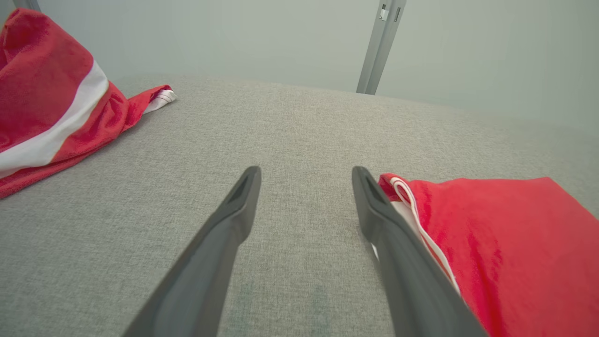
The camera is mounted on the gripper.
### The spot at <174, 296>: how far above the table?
About 10.3 centimeters.

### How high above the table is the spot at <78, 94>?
About 4.7 centimeters.

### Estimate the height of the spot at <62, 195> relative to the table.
About 0.0 centimeters.

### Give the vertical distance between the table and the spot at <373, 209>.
About 10.3 centimeters.

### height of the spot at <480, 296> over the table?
About 1.5 centimeters.

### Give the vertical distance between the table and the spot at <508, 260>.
About 2.7 centimeters.

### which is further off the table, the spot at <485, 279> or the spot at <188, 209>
The spot at <485, 279>.

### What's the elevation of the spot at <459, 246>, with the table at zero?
About 2.3 centimeters.

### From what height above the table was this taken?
About 16.8 centimeters.

